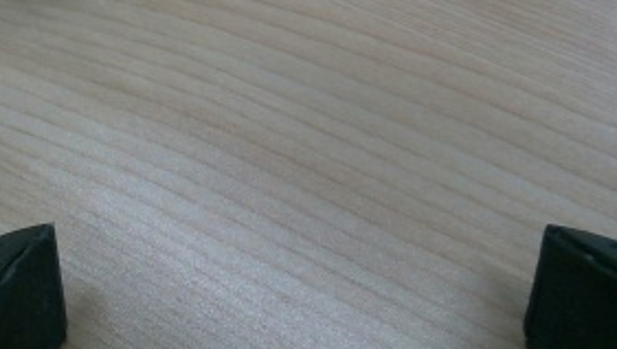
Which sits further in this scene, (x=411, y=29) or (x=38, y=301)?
(x=411, y=29)

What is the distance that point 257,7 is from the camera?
140mm

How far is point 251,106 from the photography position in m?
0.121

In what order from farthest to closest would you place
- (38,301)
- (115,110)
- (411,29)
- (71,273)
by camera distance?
1. (411,29)
2. (115,110)
3. (71,273)
4. (38,301)

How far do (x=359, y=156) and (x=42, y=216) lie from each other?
0.243ft

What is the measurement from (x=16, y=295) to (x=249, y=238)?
49mm

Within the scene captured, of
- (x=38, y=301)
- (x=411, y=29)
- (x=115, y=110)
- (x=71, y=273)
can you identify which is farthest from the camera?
(x=411, y=29)

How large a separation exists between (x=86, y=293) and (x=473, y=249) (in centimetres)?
8.3

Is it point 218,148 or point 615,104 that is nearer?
point 218,148

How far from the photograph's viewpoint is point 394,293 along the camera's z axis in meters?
0.100

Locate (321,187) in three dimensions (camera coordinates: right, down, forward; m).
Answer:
(0.003, 0.003, 0.111)

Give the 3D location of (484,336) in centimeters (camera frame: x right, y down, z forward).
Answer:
(3.5, 3.3, 9.8)

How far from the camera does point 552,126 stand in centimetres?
12.8

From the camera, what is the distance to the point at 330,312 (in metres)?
0.097

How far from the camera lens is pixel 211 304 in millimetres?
94

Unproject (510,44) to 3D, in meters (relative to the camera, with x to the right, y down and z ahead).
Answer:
(0.055, -0.035, 0.142)

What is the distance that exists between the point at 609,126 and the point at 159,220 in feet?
0.372

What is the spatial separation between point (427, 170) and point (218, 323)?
0.060m

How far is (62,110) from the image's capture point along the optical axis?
0.374 feet

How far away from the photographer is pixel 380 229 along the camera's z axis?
4.24 inches

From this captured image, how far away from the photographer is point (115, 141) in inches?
4.38
